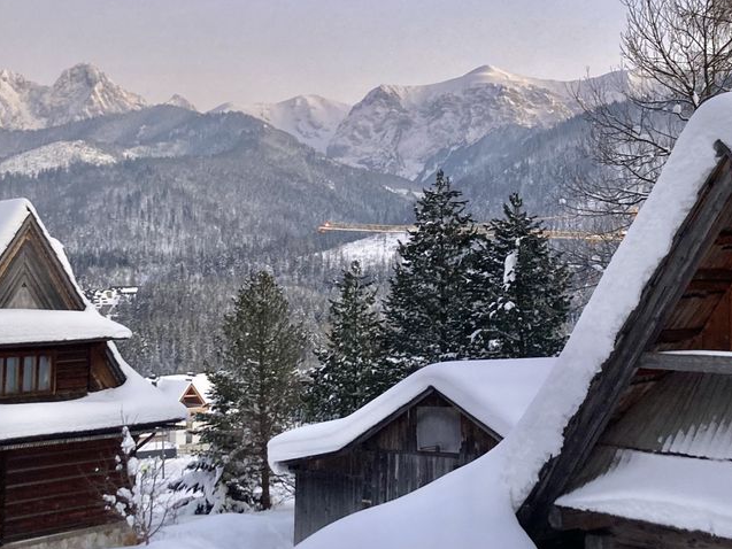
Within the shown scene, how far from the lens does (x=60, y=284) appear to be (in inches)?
1043

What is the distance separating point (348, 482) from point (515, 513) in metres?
15.3

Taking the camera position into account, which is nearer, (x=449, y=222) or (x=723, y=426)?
(x=723, y=426)

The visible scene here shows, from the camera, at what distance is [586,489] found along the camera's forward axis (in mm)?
6358

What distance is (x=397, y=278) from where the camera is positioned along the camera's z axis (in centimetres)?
3154

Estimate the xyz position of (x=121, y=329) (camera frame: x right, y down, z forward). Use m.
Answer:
(-7.38, 1.60, 26.95)

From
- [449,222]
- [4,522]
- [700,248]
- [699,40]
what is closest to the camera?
[700,248]

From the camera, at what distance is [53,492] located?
2528 centimetres

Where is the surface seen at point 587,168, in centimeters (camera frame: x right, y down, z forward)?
(590, -281, 2169)

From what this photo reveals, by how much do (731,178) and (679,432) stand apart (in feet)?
6.89

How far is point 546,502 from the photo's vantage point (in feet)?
21.3

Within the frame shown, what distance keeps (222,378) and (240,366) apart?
0.92 metres

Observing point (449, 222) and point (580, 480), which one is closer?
point (580, 480)

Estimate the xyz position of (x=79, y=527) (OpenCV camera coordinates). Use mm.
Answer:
(-8031, 7142, 25758)

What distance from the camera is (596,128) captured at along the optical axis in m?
19.1

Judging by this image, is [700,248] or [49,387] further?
[49,387]

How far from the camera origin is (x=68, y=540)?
25.3 meters

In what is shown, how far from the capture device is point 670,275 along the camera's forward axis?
5.69 metres

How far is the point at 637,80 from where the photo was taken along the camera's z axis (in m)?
18.8

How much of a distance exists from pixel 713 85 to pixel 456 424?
9.35 meters

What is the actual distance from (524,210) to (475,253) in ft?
11.5

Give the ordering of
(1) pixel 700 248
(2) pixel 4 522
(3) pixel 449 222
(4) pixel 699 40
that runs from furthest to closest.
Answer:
1. (3) pixel 449 222
2. (2) pixel 4 522
3. (4) pixel 699 40
4. (1) pixel 700 248

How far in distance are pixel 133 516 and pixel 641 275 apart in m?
22.5
